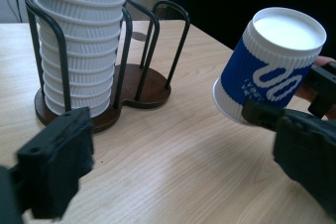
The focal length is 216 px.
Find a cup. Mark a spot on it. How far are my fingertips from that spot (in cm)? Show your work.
Where the fingertips would meet: pixel (179, 129), depth ~ 11.4 cm
Cup: pixel (269, 65), depth ~ 17.3 cm
Forward = object depth - fingertip depth = 17.3 - 11.4 = 5.9 cm
Right of the fingertips ~ 7.7 cm
Down from the fingertips ~ -4.7 cm
Total distance = sqrt(forward**2 + right**2 + down**2) = sqrt(5.9**2 + 7.7**2 + (-4.7)**2) = 10.8 cm
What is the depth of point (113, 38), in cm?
21.2
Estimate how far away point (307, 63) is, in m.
0.169
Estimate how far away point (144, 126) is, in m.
0.294
